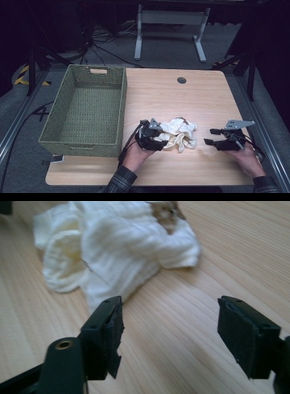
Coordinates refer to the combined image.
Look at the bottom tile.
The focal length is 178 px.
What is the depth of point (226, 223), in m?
0.192
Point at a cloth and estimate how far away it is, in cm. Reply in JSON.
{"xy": [117, 247], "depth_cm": 14.4}
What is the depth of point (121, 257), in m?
0.148
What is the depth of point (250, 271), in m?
0.156
